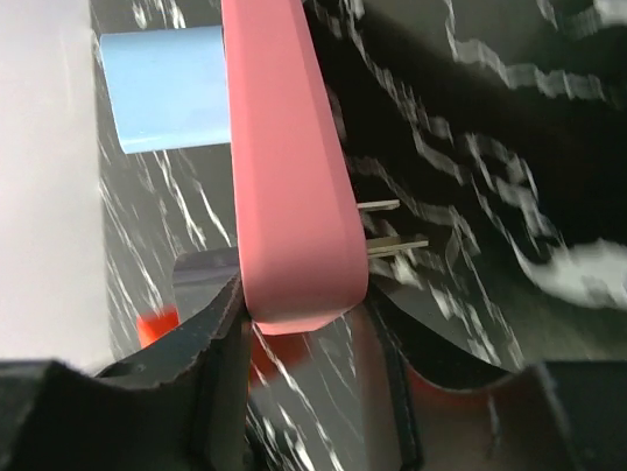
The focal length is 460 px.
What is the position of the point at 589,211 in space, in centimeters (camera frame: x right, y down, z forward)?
(7.2, -0.6, 11.9)

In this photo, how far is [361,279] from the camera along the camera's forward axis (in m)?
0.11

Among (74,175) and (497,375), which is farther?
(74,175)

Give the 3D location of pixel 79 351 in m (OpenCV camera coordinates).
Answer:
(-0.490, 0.243, 0.951)

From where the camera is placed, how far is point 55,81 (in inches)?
19.20

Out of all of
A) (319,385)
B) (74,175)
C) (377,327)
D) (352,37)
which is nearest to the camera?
(377,327)

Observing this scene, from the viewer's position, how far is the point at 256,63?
0.14 m

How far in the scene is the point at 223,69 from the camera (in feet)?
0.50

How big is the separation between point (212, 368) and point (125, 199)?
1.619ft

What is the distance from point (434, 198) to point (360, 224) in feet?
0.18

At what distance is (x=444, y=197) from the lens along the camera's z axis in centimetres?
15.6

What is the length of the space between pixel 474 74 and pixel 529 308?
7.3 cm

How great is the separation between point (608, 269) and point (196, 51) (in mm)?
140

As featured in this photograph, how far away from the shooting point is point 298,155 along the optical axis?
12.2 cm

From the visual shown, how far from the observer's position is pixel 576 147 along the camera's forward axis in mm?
118

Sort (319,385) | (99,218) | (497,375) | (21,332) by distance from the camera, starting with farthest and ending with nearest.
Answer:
(21,332) > (99,218) > (319,385) > (497,375)

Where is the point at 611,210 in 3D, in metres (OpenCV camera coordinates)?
(0.075, -0.006, 0.115)

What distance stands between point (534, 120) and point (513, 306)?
5.8 cm

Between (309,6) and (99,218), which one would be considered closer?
(309,6)

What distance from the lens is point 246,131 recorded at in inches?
4.96

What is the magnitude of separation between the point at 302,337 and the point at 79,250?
0.58 m

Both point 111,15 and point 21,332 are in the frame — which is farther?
point 21,332

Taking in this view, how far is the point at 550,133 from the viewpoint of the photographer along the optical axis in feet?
0.40
